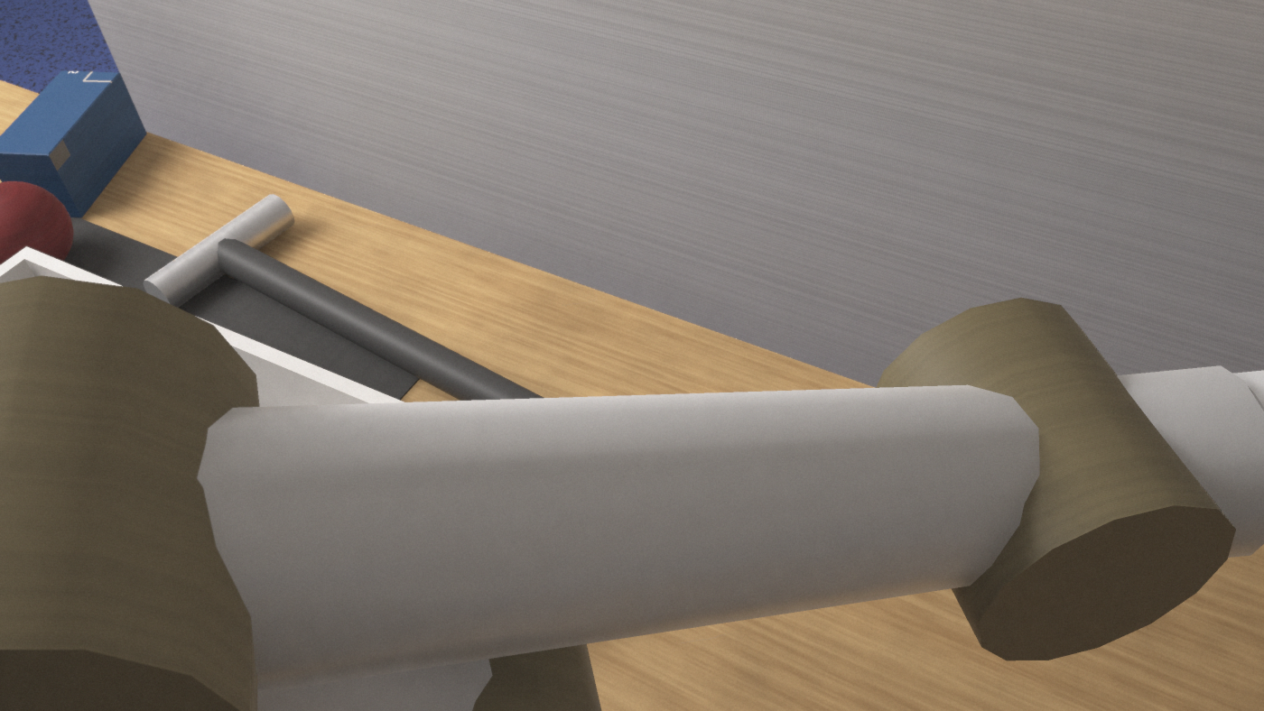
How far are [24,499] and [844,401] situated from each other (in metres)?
0.226

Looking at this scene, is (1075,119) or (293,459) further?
(1075,119)

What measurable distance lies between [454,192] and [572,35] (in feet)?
0.993

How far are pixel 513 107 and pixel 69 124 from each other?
0.423 metres

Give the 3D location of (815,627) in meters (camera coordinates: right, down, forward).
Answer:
(0.093, 0.137, 0.533)

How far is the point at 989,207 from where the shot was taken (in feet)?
2.854

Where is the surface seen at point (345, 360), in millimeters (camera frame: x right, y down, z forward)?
(-184, 3, 678)

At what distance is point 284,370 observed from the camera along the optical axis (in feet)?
1.877

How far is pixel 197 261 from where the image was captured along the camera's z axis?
0.716 metres

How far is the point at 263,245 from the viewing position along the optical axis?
0.756 meters

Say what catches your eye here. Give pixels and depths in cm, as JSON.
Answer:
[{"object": "box", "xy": [73, 138], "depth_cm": 77.9}]

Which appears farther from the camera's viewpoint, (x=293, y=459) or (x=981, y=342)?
(x=981, y=342)

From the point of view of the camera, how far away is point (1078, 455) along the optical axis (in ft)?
1.129

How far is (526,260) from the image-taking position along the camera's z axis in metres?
1.227

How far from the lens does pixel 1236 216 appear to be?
770 mm

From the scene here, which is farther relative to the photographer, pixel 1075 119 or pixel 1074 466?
pixel 1075 119

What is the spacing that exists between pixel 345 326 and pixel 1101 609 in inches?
18.58

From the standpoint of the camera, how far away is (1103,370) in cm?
37.8
